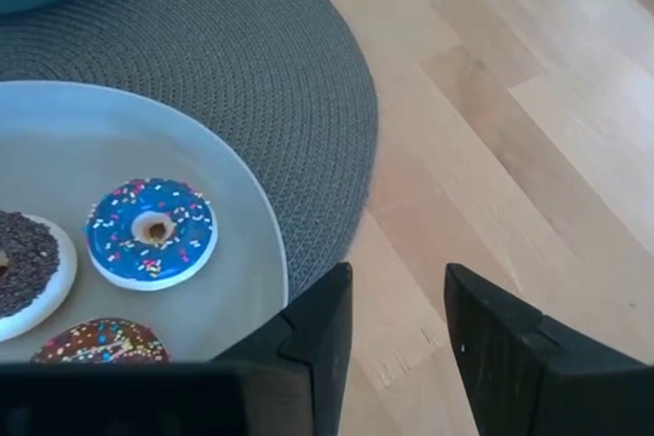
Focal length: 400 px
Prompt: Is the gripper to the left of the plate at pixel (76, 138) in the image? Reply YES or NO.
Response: NO

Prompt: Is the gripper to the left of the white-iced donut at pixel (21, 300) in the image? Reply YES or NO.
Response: NO

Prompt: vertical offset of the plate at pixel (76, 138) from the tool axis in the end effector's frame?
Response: 2.6 cm up

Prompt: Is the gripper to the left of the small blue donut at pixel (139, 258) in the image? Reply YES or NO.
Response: NO

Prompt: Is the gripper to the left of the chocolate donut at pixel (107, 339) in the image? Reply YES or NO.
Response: NO

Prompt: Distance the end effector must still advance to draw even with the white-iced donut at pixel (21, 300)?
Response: Around 2.6 cm

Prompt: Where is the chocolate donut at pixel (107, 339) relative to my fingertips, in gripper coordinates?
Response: 10.6 cm left / 3.5 cm down / 2.1 cm forward

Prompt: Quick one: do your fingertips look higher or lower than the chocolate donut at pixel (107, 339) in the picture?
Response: Higher

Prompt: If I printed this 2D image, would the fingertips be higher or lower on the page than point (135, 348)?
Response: Higher

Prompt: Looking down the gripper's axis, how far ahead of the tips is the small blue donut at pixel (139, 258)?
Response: Around 4.6 cm

